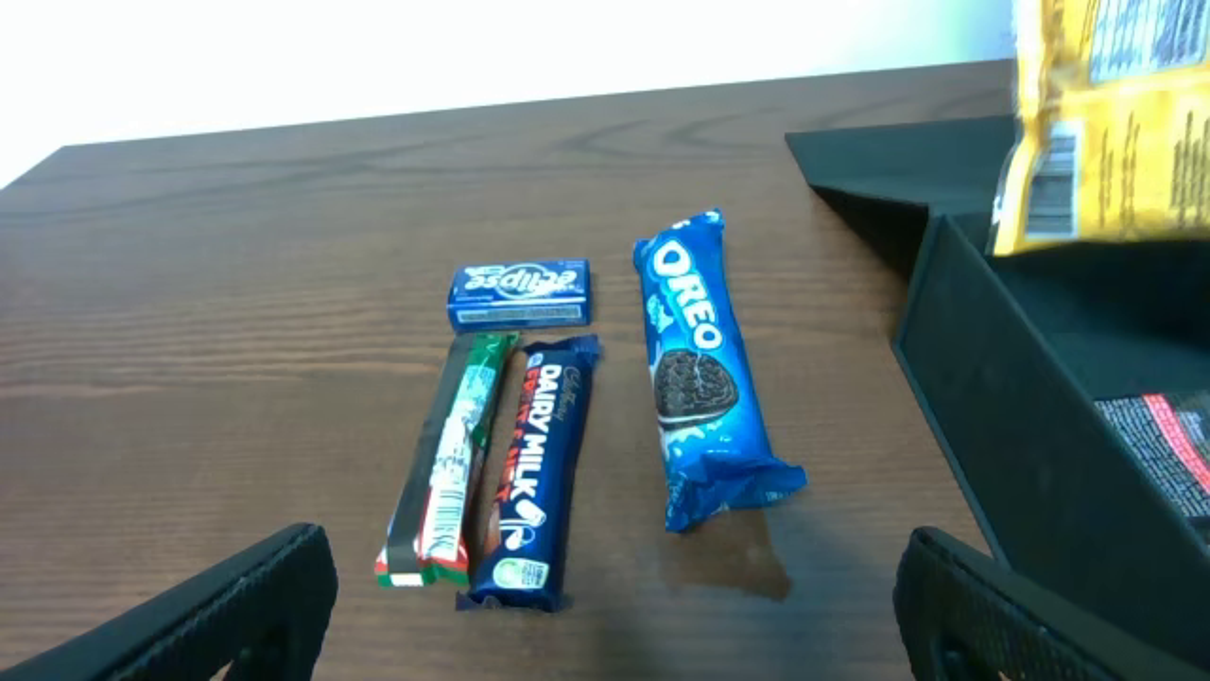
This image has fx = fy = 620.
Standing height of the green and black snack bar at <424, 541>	1 inch
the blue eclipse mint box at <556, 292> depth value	13 inches
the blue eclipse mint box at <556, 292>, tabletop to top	1 inch
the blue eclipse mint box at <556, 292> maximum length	3 inches
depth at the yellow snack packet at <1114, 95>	8 inches
